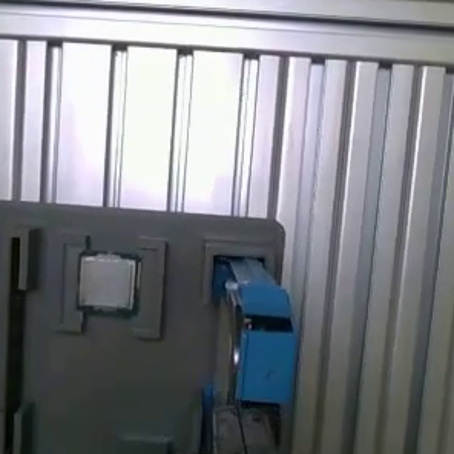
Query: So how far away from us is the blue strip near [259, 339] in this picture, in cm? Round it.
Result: Somewhere near 22 cm.
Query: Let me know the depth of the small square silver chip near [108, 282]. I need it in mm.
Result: Maybe 356 mm.
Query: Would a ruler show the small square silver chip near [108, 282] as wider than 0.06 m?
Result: Nope
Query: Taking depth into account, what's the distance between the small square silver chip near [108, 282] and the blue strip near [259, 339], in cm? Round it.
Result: Roughly 16 cm in a straight line.
